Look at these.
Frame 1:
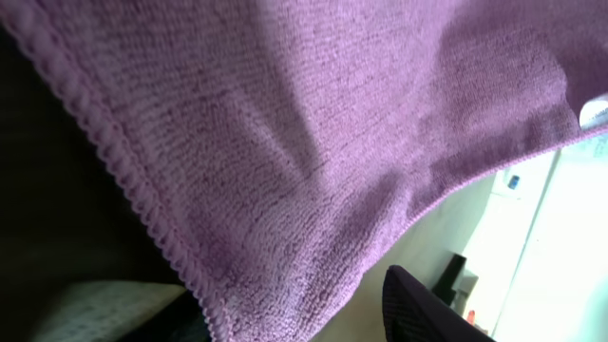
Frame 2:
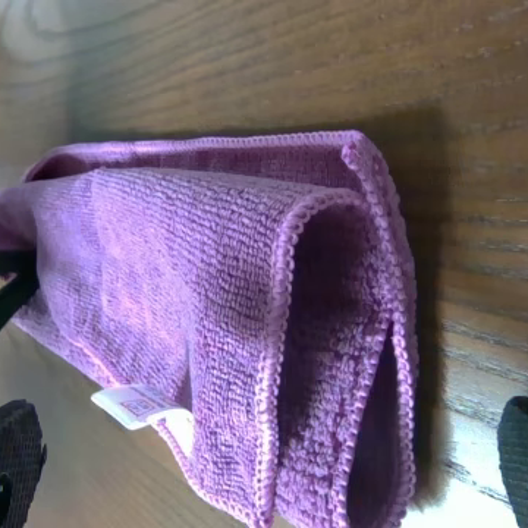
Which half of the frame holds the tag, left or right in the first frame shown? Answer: right
